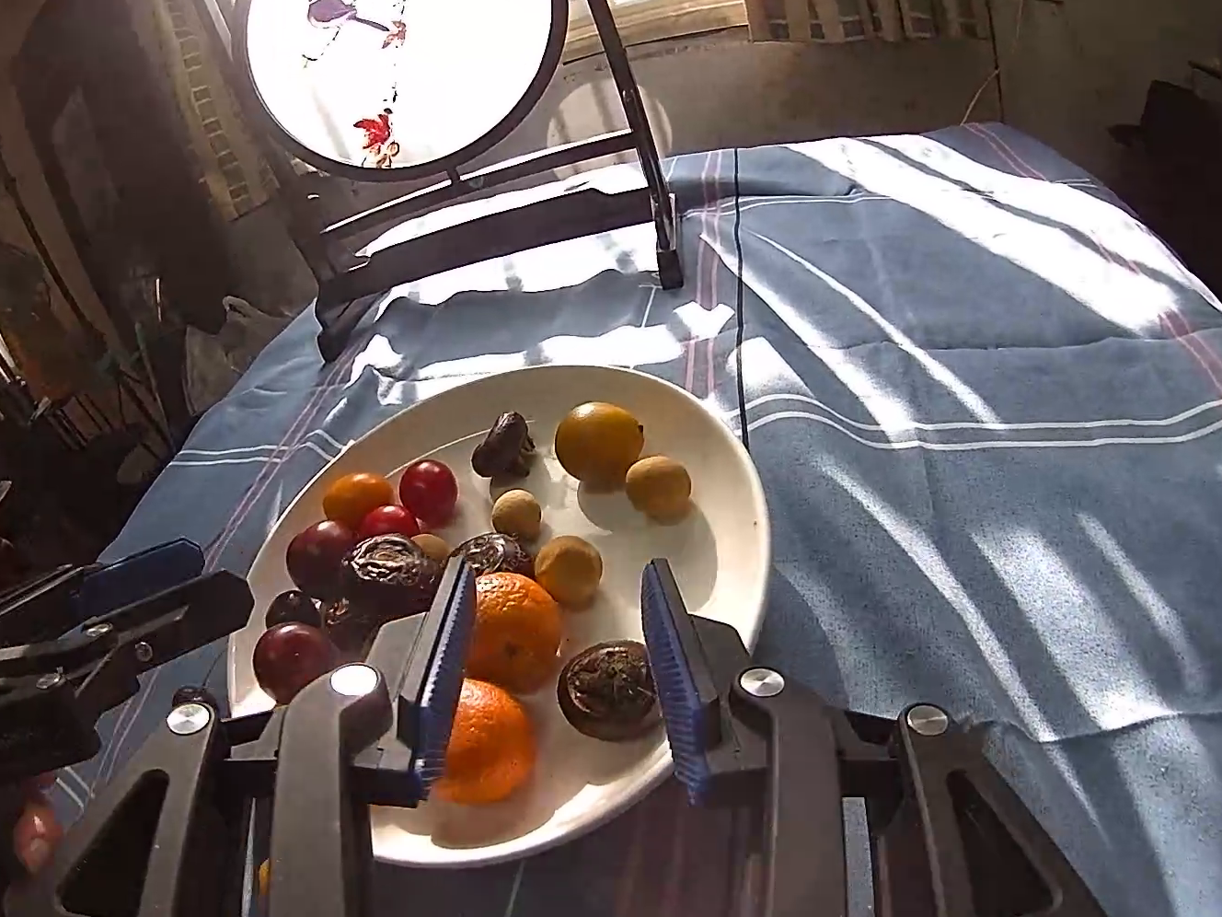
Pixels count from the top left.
the tomato at (429, 488)–the white plate at (582, 783) distance: 16.4 cm
the tomato at (429, 488) width (real): 3.3 cm
deeper object, the white plate vs the small tan fruit at (567, 567): The small tan fruit
the orange at (490, 749) camera depth: 15.6 cm
